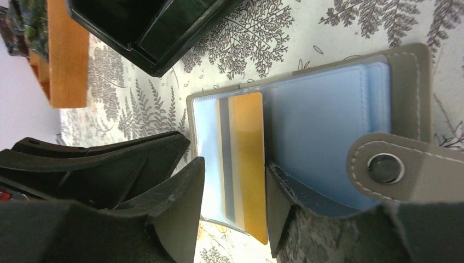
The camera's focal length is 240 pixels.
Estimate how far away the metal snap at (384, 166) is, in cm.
9.1
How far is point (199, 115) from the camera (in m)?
0.184
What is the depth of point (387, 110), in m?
0.093
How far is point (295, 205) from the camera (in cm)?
7.4
